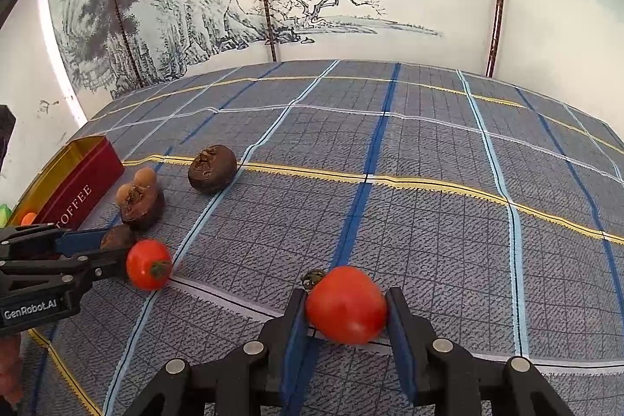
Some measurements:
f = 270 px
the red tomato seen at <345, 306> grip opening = 3 cm
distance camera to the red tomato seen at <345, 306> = 10 cm
